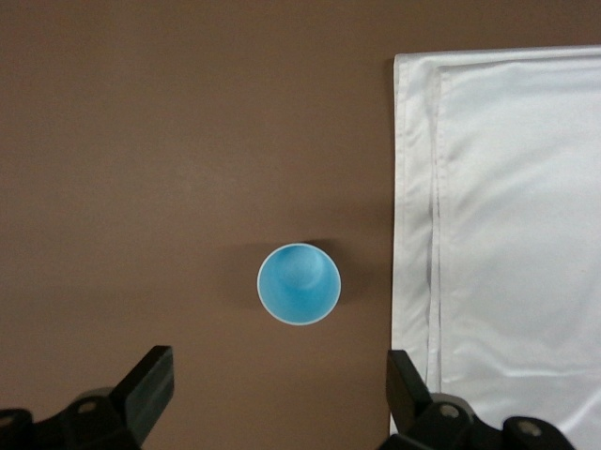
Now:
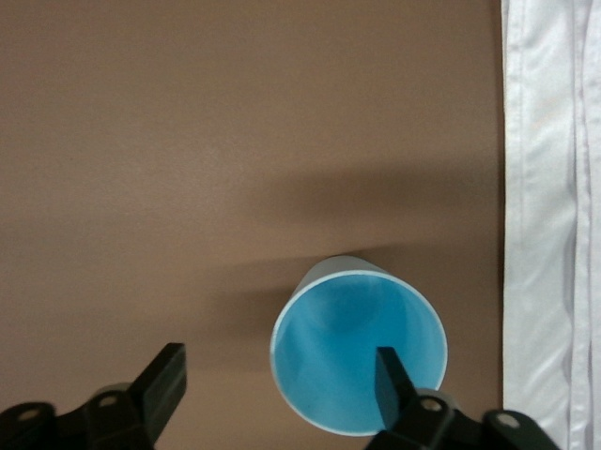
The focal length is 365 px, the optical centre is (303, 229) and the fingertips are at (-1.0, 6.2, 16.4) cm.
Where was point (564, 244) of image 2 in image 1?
[426, 244]
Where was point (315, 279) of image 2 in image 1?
[282, 246]
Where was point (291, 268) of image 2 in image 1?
[266, 246]
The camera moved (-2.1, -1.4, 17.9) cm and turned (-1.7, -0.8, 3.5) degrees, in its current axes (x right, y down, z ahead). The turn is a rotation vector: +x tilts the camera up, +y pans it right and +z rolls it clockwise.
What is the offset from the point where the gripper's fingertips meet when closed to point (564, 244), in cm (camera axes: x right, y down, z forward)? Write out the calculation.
Match in image 1: (426, 244)
Lens distortion: small
Without the rotation = (426, 244) rotated by (1.7, 0.8, -3.5) degrees = (432, 225)
Shift in x = 432 - 564 = -132 px
Pixels from centre = 432 - 303 = 129 px
Depth = (focal length · move right - pixels from centre · move ahead) / shift = (365 · (-2.1) - 129 · 17.9) / (-132) = (-766.5 - 2309.1) / (-132) = -3075.6 / (-132) = 23.3 cm
Right of the camera ≈ 16.9 cm
Down from the camera ≈ 1.0 cm
From the fingertips = (right, down, depth) - fingertips = (16.9, 1.0, 23.3) - (-1.0, 6.2, 16.4) = (17.9, -5.2, 6.9) cm
Would the fingertips close on that exact spot? no
